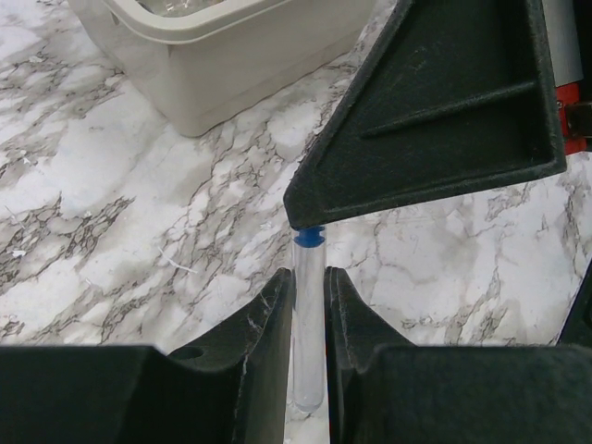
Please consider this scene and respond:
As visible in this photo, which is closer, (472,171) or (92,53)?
(472,171)

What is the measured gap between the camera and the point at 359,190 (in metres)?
0.124

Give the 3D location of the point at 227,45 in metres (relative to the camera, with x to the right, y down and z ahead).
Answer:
(-0.050, -0.130, 0.302)

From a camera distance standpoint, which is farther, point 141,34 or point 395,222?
point 395,222

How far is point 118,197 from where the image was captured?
358mm

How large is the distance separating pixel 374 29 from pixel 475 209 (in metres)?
0.271

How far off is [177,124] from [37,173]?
0.122 meters

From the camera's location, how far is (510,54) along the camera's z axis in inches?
4.10

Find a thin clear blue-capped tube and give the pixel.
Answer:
(310, 278)

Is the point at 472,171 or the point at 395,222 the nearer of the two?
the point at 472,171

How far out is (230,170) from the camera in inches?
15.16

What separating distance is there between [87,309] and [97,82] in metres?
0.227

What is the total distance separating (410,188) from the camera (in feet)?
0.394

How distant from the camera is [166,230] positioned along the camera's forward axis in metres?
0.350

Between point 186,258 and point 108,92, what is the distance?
19.2 cm

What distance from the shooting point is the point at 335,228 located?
1.223ft

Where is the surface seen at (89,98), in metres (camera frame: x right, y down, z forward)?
(-0.196, -0.118, 0.400)

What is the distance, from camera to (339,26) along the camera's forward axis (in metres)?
0.404
